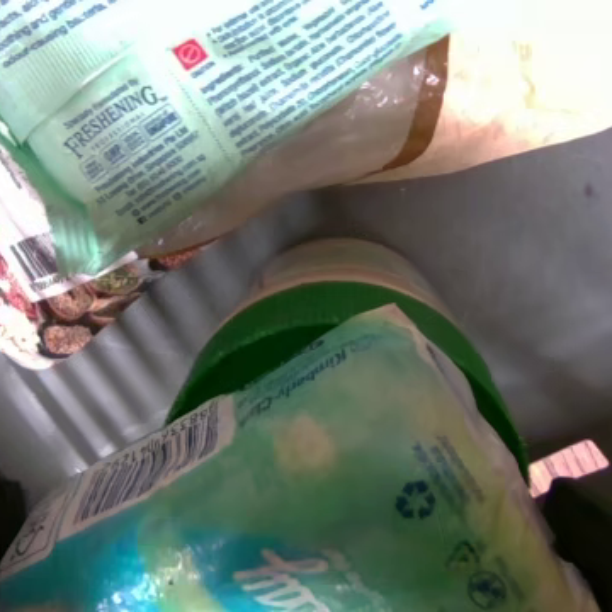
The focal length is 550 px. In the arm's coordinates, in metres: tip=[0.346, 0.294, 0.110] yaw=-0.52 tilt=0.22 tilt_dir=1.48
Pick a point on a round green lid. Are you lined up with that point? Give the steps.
Round green lid: at (291, 317)
Spot straight below the gripper: (298, 342)
Offset right in the picture ~ 0.002 m
Offset up in the picture ~ 0.030 m
Picture right, in the arm's axes = (cos(yaw), sin(yaw)) = (cos(-0.52), sin(-0.52)) = (0.868, -0.497)
Picture up, in the arm's axes = (-sin(yaw), cos(yaw)) = (0.497, 0.868)
Move = offset right * picture right + offset up * picture up = 0.002 * (0.868, -0.497) + 0.030 * (0.497, 0.868) = (0.017, 0.025) m
Target = tip + move = (0.346, 0.294) + (0.017, 0.025) = (0.363, 0.319) m
Distance to move = sqrt(0.017**2 + 0.025**2) = 0.030 m
Lined up (within 0.02 m)? 0.030 >= 0.02, so no
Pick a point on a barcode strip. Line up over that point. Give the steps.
Barcode strip: at (174, 451)
Spot straight below the gripper: (298, 342)
Offset right in the picture ~ -0.013 m
Offset up in the picture ~ 0.015 m (measured in the arm's xy plane; from this camera angle, the point appears below the landing spot)
Picture right, in the arm's axes = (cos(yaw), sin(yaw)) = (cos(-0.52), sin(-0.52)) = (0.868, -0.497)
Picture up, in the arm's axes = (-sin(yaw), cos(yaw)) = (0.497, 0.868)
Move = offset right * picture right + offset up * picture up = -0.013 * (0.868, -0.497) + 0.015 * (0.497, 0.868) = (-0.004, 0.019) m
Target = tip + move = (0.346, 0.294) + (-0.004, 0.019) = (0.342, 0.313) m
Distance to move = sqrt((-0.004)**2 + 0.019**2) = 0.019 m
Lined up before moving (within 0.02 m)? 0.019 < 0.02, so yes
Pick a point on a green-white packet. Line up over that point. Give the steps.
Green-white packet: at (147, 90)
Spot straight below the gripper: (298, 342)
Offset right in the picture ~ -0.027 m
Offset up in the picture ~ 0.070 m
Picture right, in the arm's axes = (cos(yaw), sin(yaw)) = (cos(-0.52), sin(-0.52)) = (0.868, -0.497)
Picture up, in the arm's axes = (-sin(yaw), cos(yaw)) = (0.497, 0.868)
Move = offset right * picture right + offset up * picture up = -0.027 * (0.868, -0.497) + 0.070 * (0.497, 0.868) = (0.011, 0.074) m
Target = tip + move = (0.346, 0.294) + (0.011, 0.074) = (0.357, 0.368) m
Distance to move = sqrt(0.011**2 + 0.074**2) = 0.075 m
Lined up before moving (within 0.02 m)? 0.075 >= 0.02, so no
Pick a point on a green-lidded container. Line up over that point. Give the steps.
Green-lidded container: at (339, 277)
Spot straight below the gripper: (298, 342)
Offset right in the picture ~ 0.011 m
Offset up in the picture ~ 0.033 m
Picture right, in the arm's axes = (cos(yaw), sin(yaw)) = (cos(-0.52), sin(-0.52)) = (0.868, -0.497)
Picture up, in the arm's axes = (-sin(yaw), cos(yaw)) = (0.497, 0.868)
Move = offset right * picture right + offset up * picture up = 0.011 * (0.868, -0.497) + 0.033 * (0.497, 0.868) = (0.026, 0.023) m
Target = tip + move = (0.346, 0.294) + (0.026, 0.023) = (0.372, 0.317) m
Distance to move = sqrt(0.026**2 + 0.023**2) = 0.035 m
Lined up before moving (within 0.02 m)? 0.035 >= 0.02, so no
